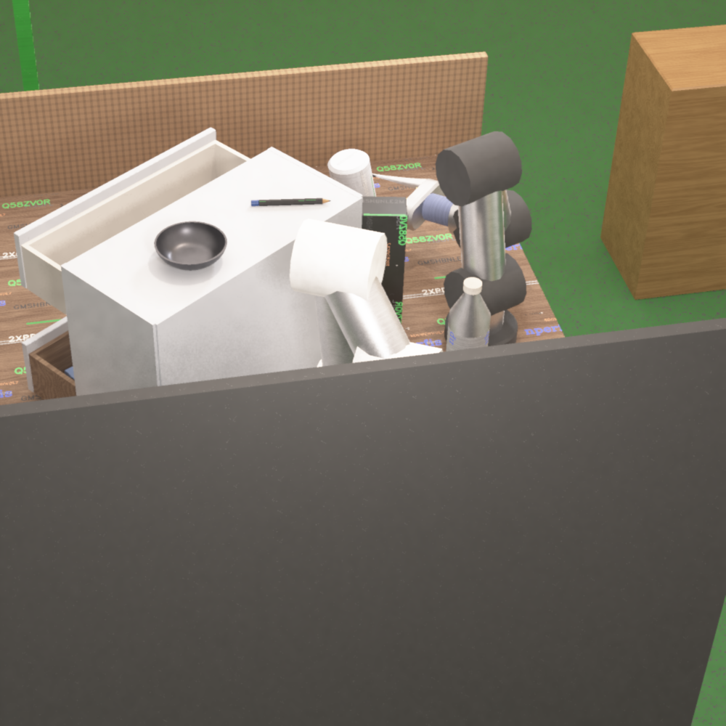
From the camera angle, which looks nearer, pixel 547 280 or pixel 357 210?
pixel 357 210

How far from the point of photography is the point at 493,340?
274.4 centimetres

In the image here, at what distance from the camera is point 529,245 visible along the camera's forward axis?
4.243m

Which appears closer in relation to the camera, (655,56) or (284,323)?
(284,323)

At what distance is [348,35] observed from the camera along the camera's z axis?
5.080m

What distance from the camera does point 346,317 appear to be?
85.40 inches

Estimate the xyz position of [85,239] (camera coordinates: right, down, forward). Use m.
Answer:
(-0.444, -0.198, 2.522)

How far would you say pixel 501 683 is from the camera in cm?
227.6

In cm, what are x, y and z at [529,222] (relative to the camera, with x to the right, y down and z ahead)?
(29.7, -25.1, 281.7)

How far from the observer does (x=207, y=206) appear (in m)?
2.467

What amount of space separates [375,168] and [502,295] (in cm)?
61.8

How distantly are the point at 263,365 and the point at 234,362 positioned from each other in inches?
3.13

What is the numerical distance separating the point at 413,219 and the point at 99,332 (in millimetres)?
739

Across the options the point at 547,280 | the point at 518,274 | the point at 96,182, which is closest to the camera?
the point at 518,274

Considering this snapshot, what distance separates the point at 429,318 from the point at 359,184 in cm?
30.1

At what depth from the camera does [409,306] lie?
286.7 centimetres

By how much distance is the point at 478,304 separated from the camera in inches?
101.45
